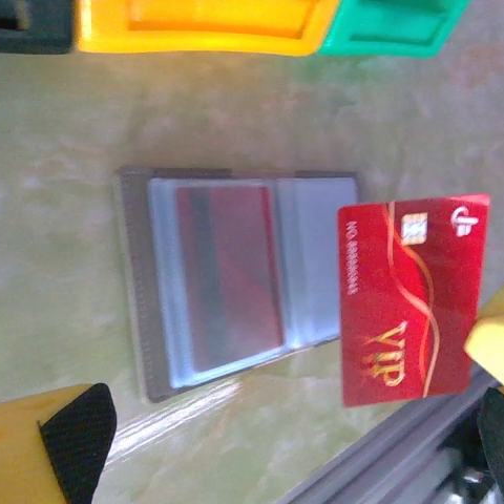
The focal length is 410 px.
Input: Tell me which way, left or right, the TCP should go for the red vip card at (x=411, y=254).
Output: right
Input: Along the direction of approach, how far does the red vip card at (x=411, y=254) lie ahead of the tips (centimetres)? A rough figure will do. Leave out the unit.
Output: 6
